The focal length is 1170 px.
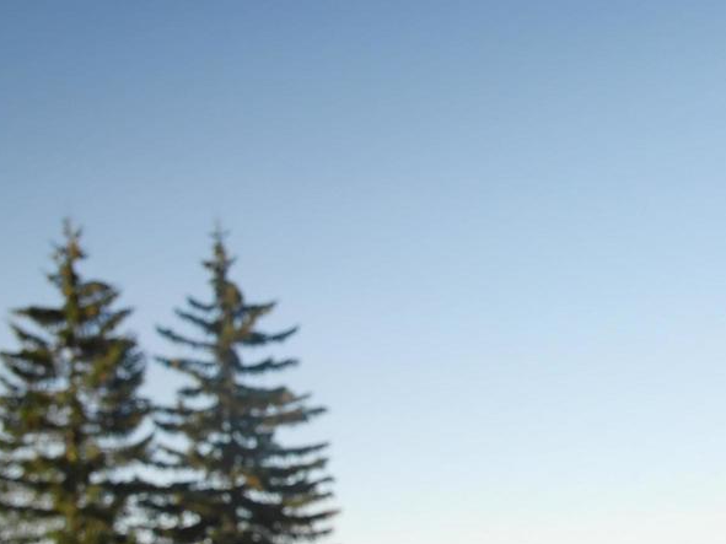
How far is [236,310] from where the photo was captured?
1248 inches

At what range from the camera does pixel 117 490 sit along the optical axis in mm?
27469

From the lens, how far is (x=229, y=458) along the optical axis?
29.6 metres

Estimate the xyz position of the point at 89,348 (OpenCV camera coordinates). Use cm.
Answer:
(-626, 180, 2904)

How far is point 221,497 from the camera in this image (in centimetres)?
2857

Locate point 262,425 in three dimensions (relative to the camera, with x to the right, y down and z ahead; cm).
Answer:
(-244, 387, 3037)

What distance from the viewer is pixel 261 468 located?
97.0 feet

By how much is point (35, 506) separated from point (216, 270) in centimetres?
767

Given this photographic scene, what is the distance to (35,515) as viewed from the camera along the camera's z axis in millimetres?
27589

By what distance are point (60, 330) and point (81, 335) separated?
0.52 m

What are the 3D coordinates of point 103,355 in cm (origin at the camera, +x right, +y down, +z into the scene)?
(-589, 196, 2883)

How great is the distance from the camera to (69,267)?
29.6 m

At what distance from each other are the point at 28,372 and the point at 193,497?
4.82 metres

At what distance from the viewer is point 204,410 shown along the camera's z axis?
1188 inches

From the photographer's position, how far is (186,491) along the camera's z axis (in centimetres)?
2845
